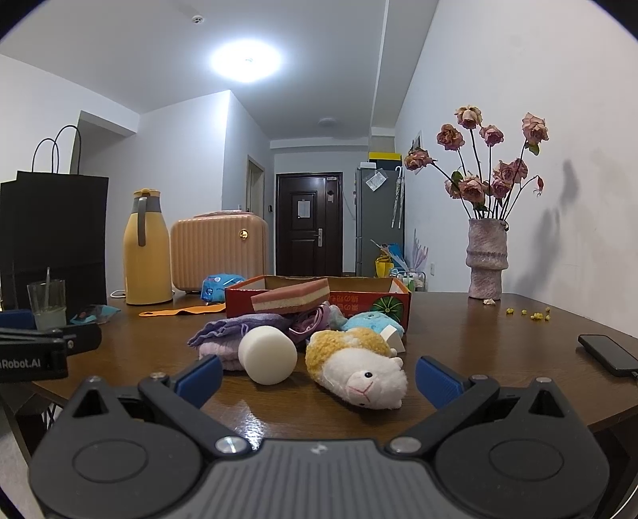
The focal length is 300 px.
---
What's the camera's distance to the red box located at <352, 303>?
486 millimetres

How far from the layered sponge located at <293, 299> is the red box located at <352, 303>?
126 millimetres

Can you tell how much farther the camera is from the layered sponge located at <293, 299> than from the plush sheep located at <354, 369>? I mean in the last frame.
146 millimetres

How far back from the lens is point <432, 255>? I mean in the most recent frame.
2129 millimetres

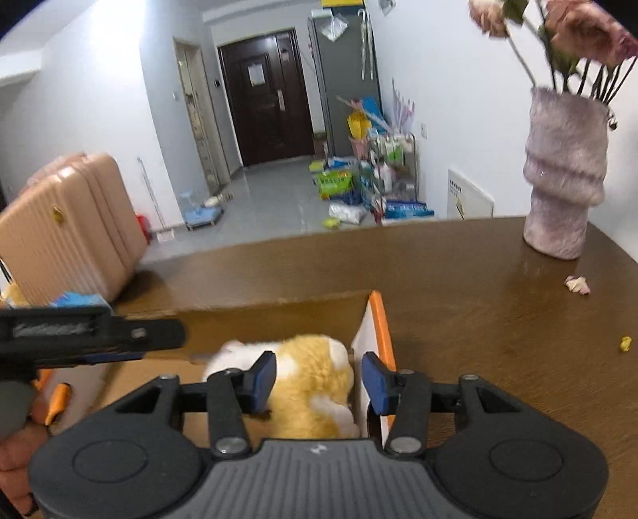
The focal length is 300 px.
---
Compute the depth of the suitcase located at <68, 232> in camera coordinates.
306 millimetres

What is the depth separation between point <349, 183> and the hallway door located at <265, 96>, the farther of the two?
1165 millimetres

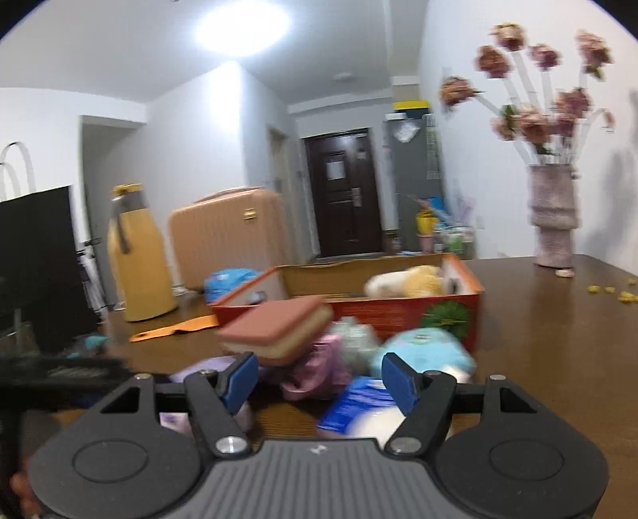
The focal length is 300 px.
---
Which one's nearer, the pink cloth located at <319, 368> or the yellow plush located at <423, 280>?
the pink cloth

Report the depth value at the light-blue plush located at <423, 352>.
256 millimetres

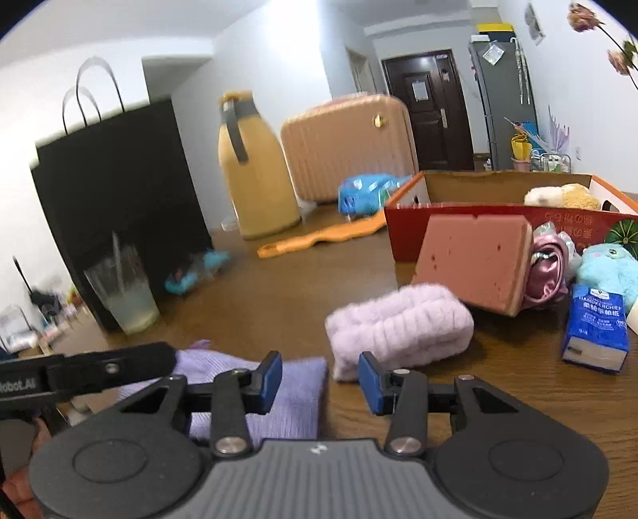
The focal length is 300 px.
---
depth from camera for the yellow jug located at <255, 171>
538 millimetres

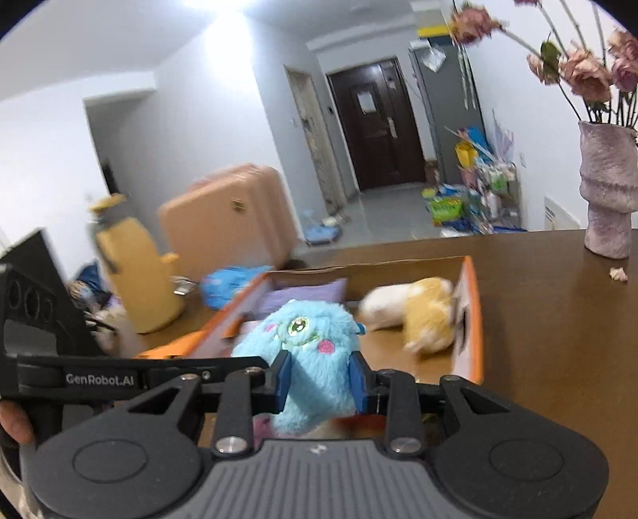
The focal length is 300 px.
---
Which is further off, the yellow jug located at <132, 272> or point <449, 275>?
the yellow jug located at <132, 272>

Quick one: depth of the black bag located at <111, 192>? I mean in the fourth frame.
349 millimetres

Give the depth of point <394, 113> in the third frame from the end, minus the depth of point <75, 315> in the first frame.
2239 millimetres

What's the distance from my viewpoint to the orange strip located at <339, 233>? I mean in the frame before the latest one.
483 millimetres

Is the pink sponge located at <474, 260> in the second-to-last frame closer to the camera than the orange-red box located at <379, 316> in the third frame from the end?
yes

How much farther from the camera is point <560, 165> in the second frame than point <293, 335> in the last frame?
85 millimetres

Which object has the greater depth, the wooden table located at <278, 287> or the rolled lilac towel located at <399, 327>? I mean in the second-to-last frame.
the wooden table

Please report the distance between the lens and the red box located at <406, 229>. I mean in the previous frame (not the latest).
318 millimetres

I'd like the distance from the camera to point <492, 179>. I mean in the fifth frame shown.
1537 millimetres

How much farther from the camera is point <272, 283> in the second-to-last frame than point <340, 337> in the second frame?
131 millimetres

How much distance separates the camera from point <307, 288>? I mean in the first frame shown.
403 millimetres

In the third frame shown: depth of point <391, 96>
3871 millimetres

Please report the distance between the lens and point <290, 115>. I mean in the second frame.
3821 millimetres

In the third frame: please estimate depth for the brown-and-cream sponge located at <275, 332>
234 millimetres

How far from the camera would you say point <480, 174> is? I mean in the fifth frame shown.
1703 millimetres

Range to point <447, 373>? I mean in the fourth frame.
183 millimetres

